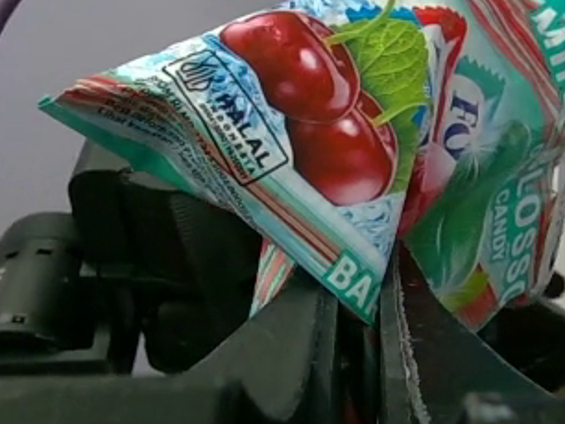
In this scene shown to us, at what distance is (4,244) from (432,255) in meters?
0.256

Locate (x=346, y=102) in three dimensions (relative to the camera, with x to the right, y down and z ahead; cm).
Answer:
(1.0, -1.7, 11.1)

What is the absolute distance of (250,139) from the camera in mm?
109

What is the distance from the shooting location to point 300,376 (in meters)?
0.079

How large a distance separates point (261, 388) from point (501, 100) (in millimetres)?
74

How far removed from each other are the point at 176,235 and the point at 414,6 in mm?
166

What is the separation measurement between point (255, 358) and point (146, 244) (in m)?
0.198

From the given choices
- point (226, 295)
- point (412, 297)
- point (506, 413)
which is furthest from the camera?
point (226, 295)

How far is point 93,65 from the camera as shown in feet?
2.135

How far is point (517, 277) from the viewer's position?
148 millimetres

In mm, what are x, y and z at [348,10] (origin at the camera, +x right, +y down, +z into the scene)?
(11, -33, 116)

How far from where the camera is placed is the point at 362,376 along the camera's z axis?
11.1 centimetres

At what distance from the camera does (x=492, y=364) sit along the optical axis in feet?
0.271

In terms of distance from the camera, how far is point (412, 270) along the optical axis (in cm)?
12.0

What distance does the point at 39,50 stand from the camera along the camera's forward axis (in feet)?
2.089

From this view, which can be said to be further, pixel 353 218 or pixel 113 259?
pixel 113 259

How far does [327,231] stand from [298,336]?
0.020m

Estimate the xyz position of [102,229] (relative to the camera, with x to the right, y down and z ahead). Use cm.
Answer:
(-6.6, 0.6, 27.9)

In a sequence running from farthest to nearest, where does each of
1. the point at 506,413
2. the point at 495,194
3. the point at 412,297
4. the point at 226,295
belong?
the point at 226,295, the point at 495,194, the point at 412,297, the point at 506,413

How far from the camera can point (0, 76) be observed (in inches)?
25.36

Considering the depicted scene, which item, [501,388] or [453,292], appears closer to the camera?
[501,388]

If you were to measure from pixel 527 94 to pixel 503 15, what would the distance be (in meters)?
0.015
